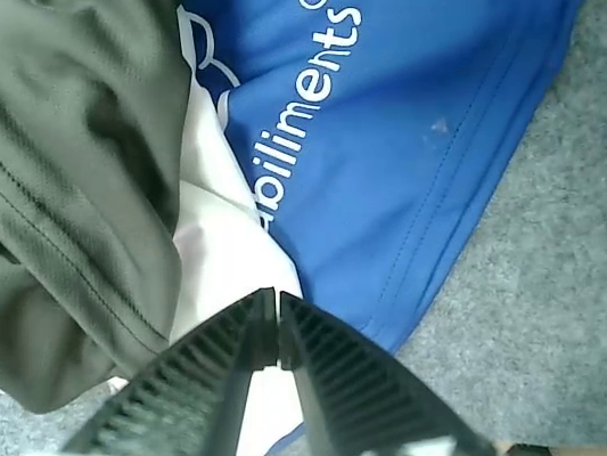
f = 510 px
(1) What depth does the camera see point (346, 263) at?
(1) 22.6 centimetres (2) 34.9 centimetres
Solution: (1)
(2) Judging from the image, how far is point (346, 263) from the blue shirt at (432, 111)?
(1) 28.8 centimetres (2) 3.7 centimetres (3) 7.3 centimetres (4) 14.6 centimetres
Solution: (3)
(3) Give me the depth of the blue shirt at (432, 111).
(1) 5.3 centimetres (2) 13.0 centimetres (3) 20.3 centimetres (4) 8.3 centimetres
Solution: (3)
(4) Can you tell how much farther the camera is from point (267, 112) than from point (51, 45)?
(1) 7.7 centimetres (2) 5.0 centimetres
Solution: (2)
